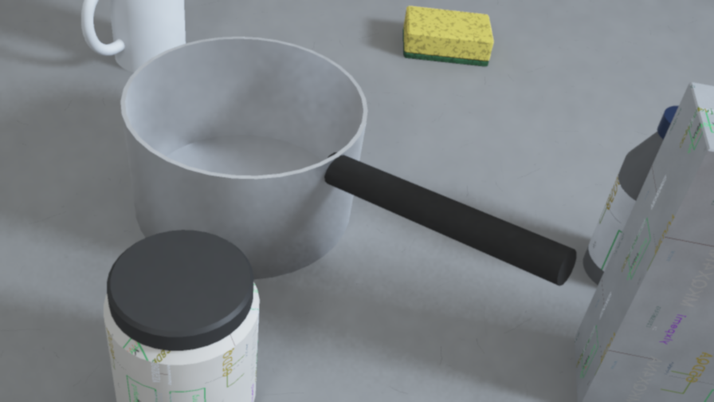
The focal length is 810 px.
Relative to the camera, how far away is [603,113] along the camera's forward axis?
30.47 inches

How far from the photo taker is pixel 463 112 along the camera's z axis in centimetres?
75.1

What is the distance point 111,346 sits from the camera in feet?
1.39

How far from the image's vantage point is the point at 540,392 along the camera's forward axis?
1.712 feet

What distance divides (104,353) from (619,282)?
0.32m

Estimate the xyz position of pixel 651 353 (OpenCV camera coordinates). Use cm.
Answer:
(17.1, 8.9, 46.9)

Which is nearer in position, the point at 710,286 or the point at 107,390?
the point at 710,286

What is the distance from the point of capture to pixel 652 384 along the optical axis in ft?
1.60

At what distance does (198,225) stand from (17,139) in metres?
0.22

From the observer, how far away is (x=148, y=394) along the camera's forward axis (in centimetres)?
42.5

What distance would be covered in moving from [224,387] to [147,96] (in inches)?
10.04

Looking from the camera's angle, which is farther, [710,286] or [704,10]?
[704,10]

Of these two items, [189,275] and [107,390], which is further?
[107,390]

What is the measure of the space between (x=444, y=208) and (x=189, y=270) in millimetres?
153

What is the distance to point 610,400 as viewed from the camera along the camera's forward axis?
1.648 feet

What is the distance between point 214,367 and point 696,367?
276 millimetres

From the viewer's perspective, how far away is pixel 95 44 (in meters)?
0.70

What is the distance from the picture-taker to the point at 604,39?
2.902ft

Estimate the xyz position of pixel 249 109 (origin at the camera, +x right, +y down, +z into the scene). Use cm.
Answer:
(-8.8, -7.5, 66.7)

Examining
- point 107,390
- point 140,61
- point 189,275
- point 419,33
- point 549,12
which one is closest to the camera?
point 189,275

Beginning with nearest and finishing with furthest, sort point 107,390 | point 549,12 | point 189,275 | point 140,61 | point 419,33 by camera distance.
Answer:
1. point 189,275
2. point 107,390
3. point 140,61
4. point 419,33
5. point 549,12

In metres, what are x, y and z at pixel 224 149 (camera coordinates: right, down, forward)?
(-0.109, -0.042, 0.665)

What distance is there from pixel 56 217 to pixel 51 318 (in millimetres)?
97
